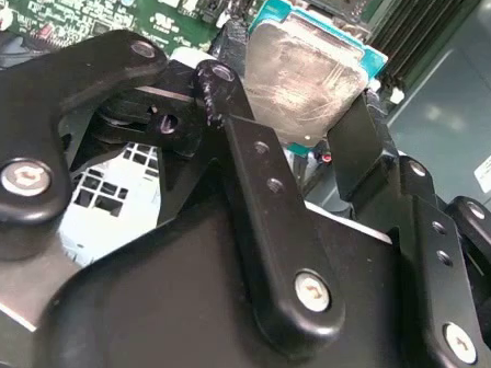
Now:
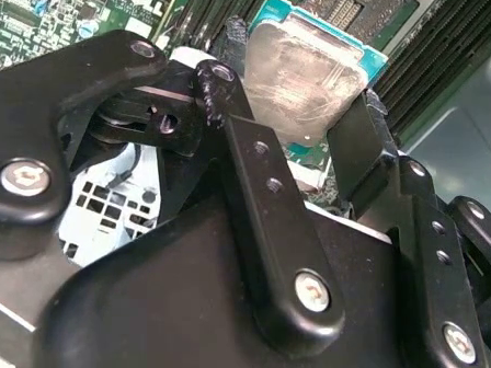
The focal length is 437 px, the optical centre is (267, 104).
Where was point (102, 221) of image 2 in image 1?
[146, 171]
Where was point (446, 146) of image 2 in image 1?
[445, 83]
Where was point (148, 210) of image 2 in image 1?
hidden
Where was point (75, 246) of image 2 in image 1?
[125, 190]
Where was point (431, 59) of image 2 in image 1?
[427, 6]
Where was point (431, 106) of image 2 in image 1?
[431, 50]
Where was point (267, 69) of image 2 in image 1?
moved
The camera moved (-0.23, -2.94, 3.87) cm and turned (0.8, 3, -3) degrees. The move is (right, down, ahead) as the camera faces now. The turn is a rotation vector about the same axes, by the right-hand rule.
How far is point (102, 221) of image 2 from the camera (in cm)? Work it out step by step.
Same point in image 1: (146, 171)
Lens distortion: small
Corrected for the turn = (146, 171) rotated by (-0.8, -3, 3) degrees = (117, 171)
Shift in y = 171 − 221 = -50 px
Pixels from centre = 171 − 104 = 67 px
Depth = (focal length × move down − pixels from centre × move ahead) / shift = (437 × (-2.94) − 67 × 3.87) / (-50) = (-1284.78 − 259.29) / (-50) = -1544.07 / (-50) = 30.9 cm
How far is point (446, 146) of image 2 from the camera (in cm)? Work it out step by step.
Same point in image 1: (445, 83)
Lens distortion: small
Corrected for the turn = (445, 83) rotated by (-0.8, -3, 3) degrees = (419, 98)
Shift in y = 98 − 146 = -48 px
Pixels from centre = 98 − 104 = -6 px
Depth = (focal length × move down − pixels from centre × move ahead) / shift = (437 × (-2.94) − (-6) × 3.87) / (-48) = (-1284.78 − (-23.22)) / (-48) = -1261.56 / (-48) = 26.3 cm
